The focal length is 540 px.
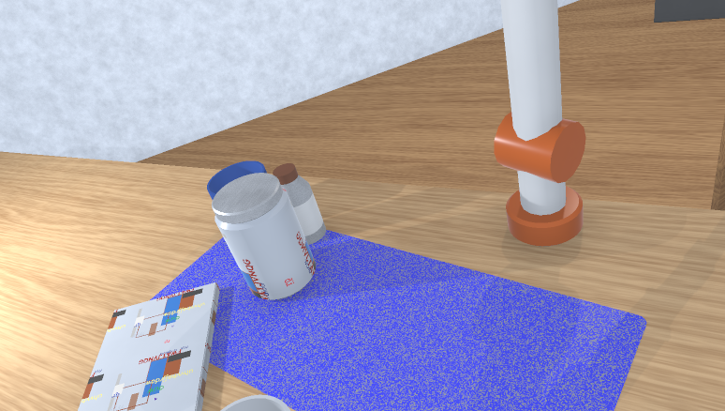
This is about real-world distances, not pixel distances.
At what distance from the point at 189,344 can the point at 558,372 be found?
0.40 metres

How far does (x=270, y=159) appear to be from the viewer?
2732 mm

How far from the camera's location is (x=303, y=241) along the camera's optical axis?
65.9 cm

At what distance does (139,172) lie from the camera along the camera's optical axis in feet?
3.52

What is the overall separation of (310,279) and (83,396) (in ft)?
0.92

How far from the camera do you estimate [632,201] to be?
5.982ft

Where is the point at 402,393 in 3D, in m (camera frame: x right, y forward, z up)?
(0.038, 0.517, -0.179)

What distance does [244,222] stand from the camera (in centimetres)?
60.1

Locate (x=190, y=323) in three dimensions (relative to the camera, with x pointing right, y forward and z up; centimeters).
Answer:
(-20.6, 65.7, -14.1)

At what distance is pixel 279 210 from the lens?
0.61 meters

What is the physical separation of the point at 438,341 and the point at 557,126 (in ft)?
0.82

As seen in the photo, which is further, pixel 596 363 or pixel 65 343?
pixel 65 343

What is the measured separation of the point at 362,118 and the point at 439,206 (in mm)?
2161

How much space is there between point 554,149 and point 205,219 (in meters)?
0.55

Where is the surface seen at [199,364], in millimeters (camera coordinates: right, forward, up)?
(-178, 598, -174)

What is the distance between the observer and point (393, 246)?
27.41 inches

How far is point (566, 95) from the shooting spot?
251.1 cm

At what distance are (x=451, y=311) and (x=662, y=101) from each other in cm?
211.5

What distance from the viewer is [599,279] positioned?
0.57m
